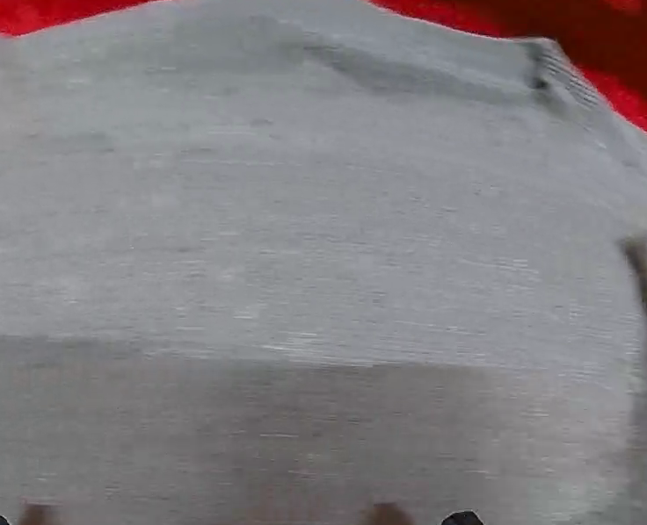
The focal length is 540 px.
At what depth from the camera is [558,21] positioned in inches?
7.91

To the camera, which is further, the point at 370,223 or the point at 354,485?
the point at 370,223

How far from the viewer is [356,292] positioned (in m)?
0.159

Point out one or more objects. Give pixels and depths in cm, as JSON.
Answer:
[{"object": "grey knit sweater", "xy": [201, 256], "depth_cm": 15.3}]

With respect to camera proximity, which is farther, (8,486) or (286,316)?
(286,316)

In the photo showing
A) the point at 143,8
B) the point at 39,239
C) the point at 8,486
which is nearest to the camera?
the point at 8,486

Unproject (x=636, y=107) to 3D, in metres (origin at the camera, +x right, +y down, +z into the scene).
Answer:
(0.163, -0.085, 0.239)

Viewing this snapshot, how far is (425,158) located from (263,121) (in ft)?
0.187

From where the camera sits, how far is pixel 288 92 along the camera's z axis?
0.595ft

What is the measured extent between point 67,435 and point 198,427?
3.5 cm

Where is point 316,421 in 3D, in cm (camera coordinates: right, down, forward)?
(-0.1, 4.3, 14.1)

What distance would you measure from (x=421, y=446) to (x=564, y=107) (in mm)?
162

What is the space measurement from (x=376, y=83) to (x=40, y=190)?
0.122m

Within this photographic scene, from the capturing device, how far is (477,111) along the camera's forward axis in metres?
0.204

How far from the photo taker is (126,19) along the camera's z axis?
6.97 inches

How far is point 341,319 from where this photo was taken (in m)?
0.155

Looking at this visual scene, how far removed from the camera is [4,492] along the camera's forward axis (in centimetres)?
11.3

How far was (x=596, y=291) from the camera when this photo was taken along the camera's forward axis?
18.4 centimetres
